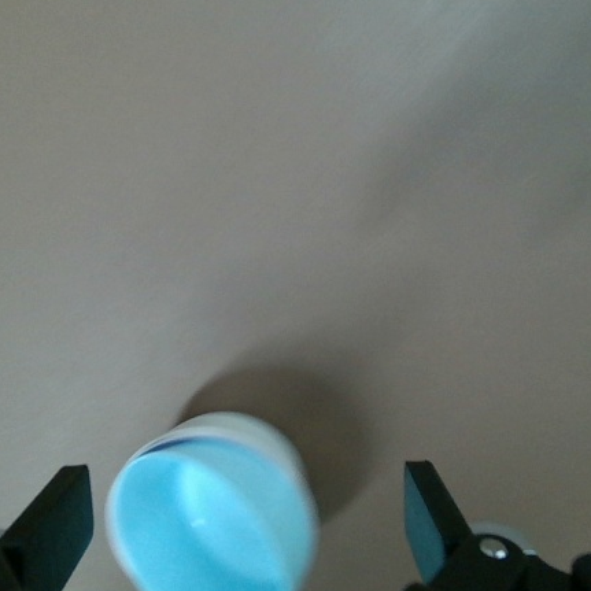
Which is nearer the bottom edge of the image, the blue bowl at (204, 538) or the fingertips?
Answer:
The blue bowl at (204, 538).
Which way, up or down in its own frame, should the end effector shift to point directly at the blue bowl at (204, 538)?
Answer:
Down.
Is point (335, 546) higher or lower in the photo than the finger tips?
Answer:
Lower.
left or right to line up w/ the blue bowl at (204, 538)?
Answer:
Left.
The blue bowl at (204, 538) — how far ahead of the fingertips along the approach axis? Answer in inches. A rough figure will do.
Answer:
5 in.
